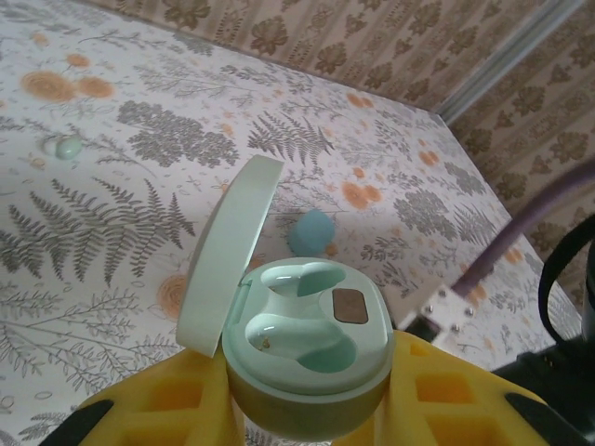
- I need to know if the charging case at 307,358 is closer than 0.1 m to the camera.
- Yes
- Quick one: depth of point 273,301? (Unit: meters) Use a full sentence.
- In camera coordinates, point 273,301 has a depth of 0.09 m.
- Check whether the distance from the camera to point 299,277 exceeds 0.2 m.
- No
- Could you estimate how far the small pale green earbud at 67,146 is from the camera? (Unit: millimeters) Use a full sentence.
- The distance from the camera to the small pale green earbud at 67,146 is 302 mm.
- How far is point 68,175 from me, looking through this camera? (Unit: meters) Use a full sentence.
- Point 68,175 has a depth from the camera of 0.30 m.
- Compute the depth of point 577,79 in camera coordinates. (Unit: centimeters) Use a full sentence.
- The distance between the lens and point 577,79 is 75 cm.
